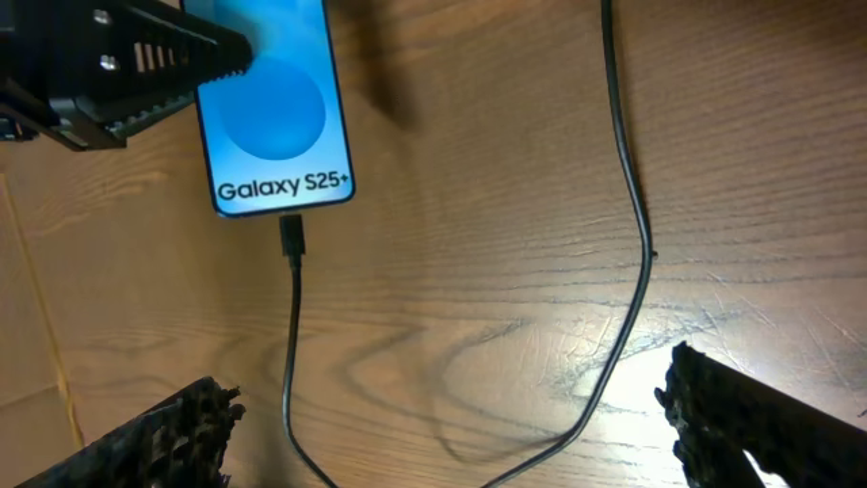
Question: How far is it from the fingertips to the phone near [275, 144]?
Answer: 0.180 m

